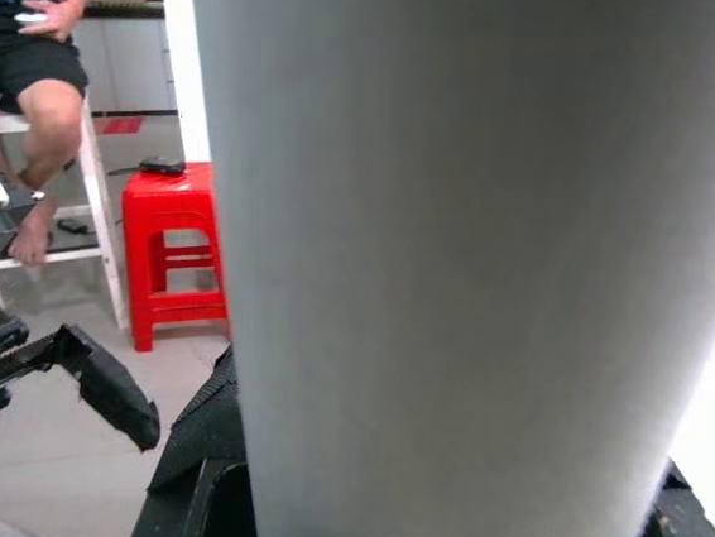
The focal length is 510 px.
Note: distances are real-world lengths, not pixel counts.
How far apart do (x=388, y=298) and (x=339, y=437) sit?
18 millimetres

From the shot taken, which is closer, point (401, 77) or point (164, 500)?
point (401, 77)

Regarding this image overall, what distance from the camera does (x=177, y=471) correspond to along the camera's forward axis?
64mm

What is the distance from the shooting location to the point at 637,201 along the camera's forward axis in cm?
4.2

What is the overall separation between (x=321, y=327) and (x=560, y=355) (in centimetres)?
2.3

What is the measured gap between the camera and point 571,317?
4.6 centimetres

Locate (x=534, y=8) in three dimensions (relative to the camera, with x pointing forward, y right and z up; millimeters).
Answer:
(37, 13, 19)

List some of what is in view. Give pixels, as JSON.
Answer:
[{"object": "red stool", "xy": [172, 253]}]

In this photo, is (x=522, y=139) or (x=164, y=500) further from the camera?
(x=164, y=500)

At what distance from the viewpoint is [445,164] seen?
42 mm

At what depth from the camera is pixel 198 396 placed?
3.05 inches

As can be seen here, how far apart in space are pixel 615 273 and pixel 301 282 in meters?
0.03

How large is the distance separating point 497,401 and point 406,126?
2.7cm

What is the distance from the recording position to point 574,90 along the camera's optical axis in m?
0.04

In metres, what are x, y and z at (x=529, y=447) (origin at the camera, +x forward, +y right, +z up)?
(0.053, 0.017, -0.018)

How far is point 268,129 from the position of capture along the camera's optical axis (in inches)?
1.82

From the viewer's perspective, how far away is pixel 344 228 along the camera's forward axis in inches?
1.82
